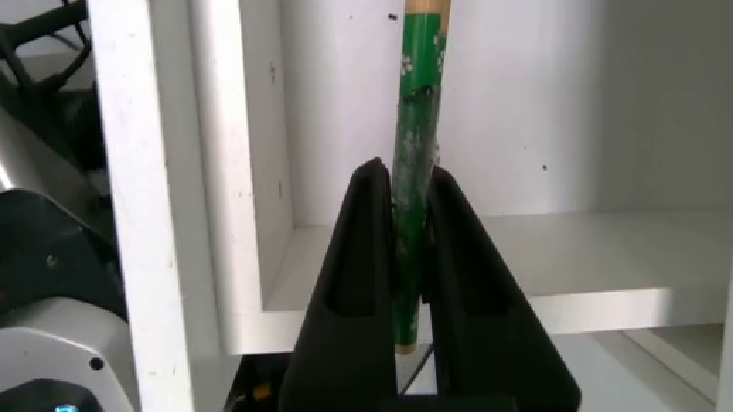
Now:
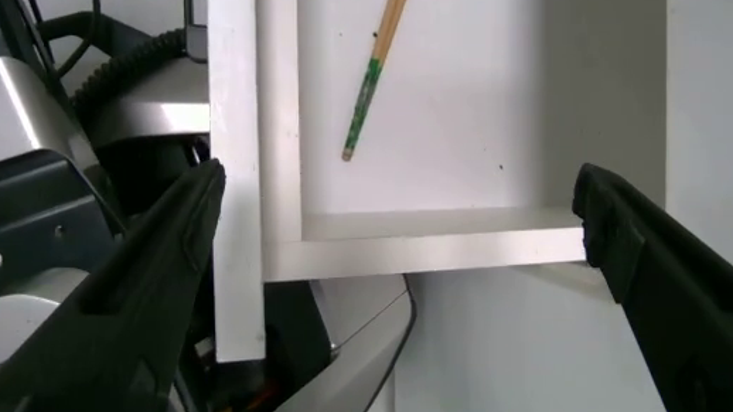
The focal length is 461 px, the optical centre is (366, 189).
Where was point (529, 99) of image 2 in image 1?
[584, 86]
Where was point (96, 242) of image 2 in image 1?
[88, 271]
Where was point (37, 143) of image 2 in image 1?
[9, 183]
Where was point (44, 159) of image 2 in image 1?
[19, 197]
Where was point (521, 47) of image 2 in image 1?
[575, 20]
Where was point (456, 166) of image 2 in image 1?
[489, 167]
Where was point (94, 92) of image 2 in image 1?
hidden
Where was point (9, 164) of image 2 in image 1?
out of view
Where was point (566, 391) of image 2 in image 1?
out of view
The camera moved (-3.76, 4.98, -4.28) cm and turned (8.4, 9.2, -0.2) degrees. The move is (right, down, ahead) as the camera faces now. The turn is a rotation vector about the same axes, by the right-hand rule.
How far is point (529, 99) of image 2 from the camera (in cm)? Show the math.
Match in image 1: (584, 86)
Lens distortion: small
Corrected for the turn = (584, 86) rotated by (-8.4, -9.2, 0.2) degrees = (496, 160)
Shift in y = 160 - 99 = 61 px
Pixels from centre = 160 - 189 = -29 px
Depth = (focal length * move down - pixels from centre * move ahead) / shift = (461 * 4.98 - (-29) * (-4.28)) / 61 = (2295.78 - 124.12) / 61 = 2171.66 / 61 = 35.6 cm
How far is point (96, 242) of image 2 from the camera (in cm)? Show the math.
Match in image 1: (88, 271)
Lens distortion: small
Corrected for the turn = (88, 271) rotated by (-8.4, -9.2, 0.2) degrees = (-40, 357)
Shift in x = -40 - 96 = -136 px
Pixels from centre = -40 - 366 = -406 px
Depth = (focal length * move right - pixels from centre * move ahead) / shift = (461 * (-3.76) - (-406) * (-4.28)) / (-136) = (-1733.36 - 1737.68) / (-136) = -3471.04 / (-136) = 25.5 cm
